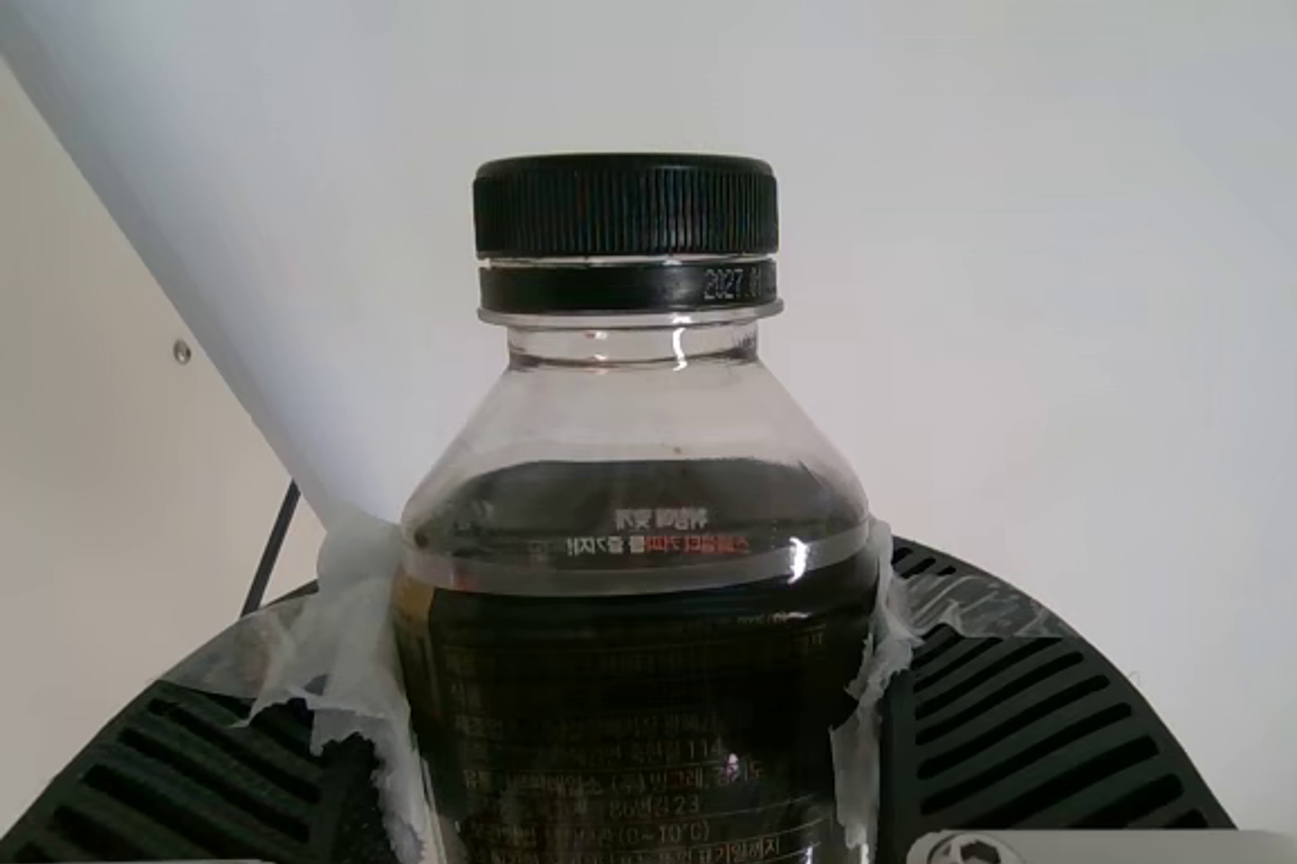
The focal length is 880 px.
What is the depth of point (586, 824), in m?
0.094
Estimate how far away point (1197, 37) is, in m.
0.462
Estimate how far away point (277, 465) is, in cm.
69.4
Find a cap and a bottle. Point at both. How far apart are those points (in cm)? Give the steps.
Cap: at (591, 216), depth ≈ 9.3 cm
Bottle: at (636, 586), depth ≈ 8.9 cm
Offset in the image plane ≈ 3.9 cm
Depth offset = 9.3 - 8.9 = 0.4 cm
Straight-line distance = sqrt(offset in the image plane^2 + depth offset^2) = sqrt(3.9^2 + 0.4^2) = 3.9 cm
